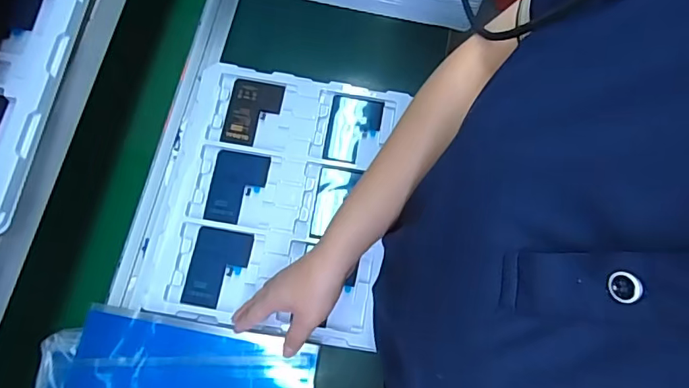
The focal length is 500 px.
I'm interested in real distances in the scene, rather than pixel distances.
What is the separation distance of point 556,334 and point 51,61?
1.344 feet

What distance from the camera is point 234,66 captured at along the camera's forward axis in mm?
645

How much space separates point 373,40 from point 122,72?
393 mm

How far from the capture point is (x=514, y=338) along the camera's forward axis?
21.8 cm

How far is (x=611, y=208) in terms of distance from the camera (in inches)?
7.68

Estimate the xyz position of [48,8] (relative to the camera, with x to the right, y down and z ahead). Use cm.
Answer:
(-24.6, -15.3, 41.7)

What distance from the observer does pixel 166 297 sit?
57.0 centimetres

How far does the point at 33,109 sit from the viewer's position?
388 mm

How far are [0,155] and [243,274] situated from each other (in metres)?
0.278

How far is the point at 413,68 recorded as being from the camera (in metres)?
0.722

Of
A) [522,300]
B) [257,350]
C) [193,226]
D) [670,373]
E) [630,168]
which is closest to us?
[670,373]

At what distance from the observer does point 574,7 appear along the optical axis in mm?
258

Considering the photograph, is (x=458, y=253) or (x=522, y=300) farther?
(x=458, y=253)

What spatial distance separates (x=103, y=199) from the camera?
83.3 centimetres

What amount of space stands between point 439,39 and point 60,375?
615 mm

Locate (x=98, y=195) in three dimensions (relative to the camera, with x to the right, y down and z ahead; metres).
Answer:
(-0.404, 0.003, 0.825)

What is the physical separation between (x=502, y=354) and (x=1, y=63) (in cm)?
42.7

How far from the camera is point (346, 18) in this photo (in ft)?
2.301

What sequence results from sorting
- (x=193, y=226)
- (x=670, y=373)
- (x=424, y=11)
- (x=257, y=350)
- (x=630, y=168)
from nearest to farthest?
(x=670, y=373) → (x=630, y=168) → (x=257, y=350) → (x=193, y=226) → (x=424, y=11)

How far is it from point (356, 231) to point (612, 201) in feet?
0.852

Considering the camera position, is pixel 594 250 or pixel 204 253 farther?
pixel 204 253

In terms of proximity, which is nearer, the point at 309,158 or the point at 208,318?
the point at 208,318

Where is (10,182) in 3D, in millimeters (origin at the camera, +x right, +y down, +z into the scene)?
(-248, -9, 373)
